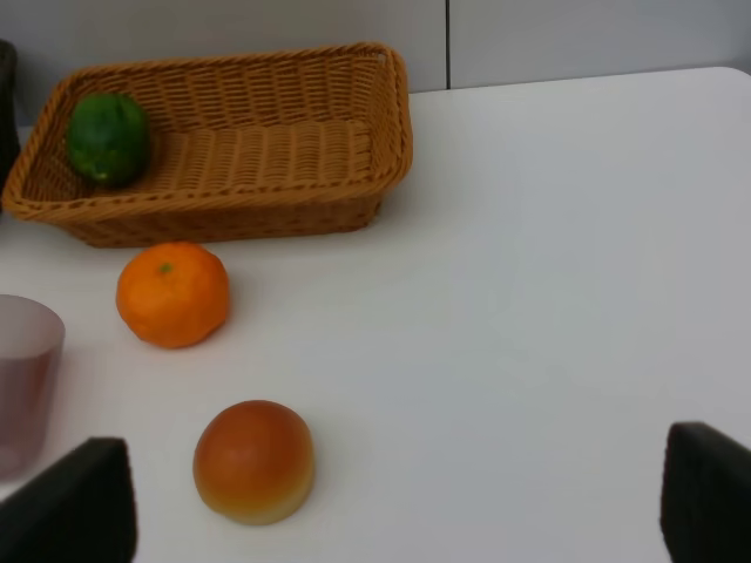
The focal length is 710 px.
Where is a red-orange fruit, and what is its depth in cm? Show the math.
Location: (255, 461)
Opposite edges: (254, 401), (254, 524)
Apparent size = 524 − 401 = 123 px
Actual size ≈ 6.5 cm
Distance from the camera = focal length × actual size ÷ apparent size = 710 × 6.5 ÷ 123 = 37.5 cm
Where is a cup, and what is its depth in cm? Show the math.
Location: (24, 375)
Opposite edges: (32, 300), (32, 463)
Apparent size = 463 − 300 = 163 px
Actual size ≈ 10.3 cm
Distance from the camera = focal length × actual size ÷ apparent size = 710 × 10.3 ÷ 163 = 44.9 cm
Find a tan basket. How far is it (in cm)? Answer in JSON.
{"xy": [212, 211], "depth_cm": 50.3}
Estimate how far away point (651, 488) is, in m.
0.39
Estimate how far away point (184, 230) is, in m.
0.53
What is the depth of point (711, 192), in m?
0.54
